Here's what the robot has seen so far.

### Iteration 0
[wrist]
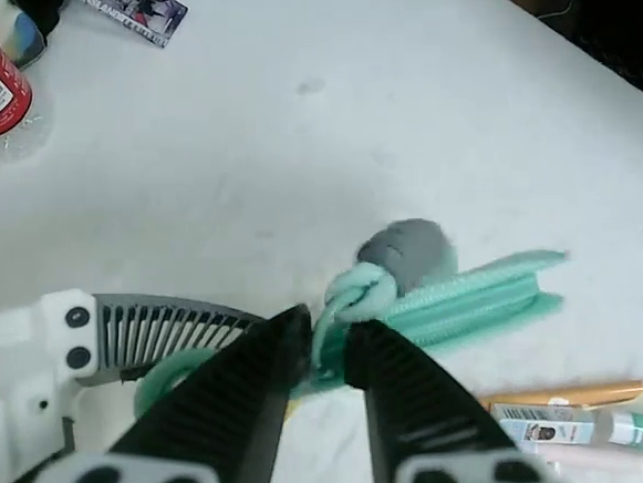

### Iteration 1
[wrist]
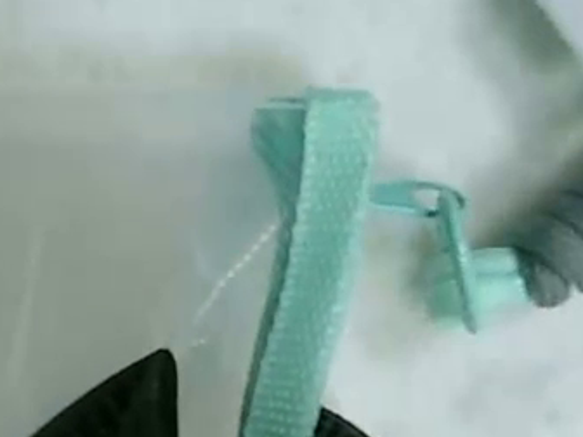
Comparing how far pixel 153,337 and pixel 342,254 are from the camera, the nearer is pixel 342,254.
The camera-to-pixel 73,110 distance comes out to 14.1 cm.
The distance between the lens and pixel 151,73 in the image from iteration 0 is 44.5 cm.
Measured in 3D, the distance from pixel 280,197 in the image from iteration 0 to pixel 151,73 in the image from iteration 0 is 16.8 cm.
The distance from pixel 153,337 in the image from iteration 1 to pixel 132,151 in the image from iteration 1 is 3.5 cm.
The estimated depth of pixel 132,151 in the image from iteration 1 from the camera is 14.3 cm.
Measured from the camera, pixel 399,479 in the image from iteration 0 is 7.7 cm away.
